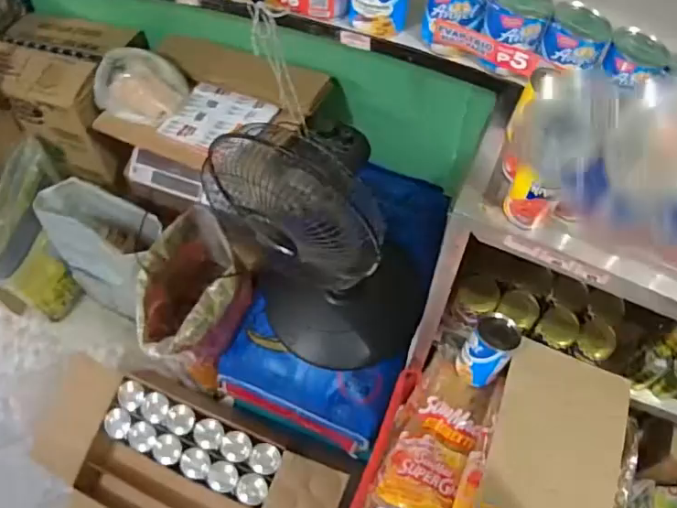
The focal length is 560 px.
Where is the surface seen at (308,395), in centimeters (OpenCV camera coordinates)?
(-7.0, 30.8, 120.5)

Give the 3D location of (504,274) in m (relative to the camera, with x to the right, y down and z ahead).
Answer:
(0.282, 0.035, 0.930)

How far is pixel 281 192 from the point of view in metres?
0.759

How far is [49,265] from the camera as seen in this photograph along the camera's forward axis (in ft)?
4.697

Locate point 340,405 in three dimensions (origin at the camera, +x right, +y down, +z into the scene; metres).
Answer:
(0.000, 0.321, 1.171)

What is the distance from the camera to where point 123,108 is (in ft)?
3.919

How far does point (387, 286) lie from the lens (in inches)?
47.48

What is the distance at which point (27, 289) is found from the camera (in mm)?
1510

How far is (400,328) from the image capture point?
46.66 inches

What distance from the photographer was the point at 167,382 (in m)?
1.523

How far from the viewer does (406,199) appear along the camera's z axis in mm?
1183

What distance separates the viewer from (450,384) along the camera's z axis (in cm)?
87.5
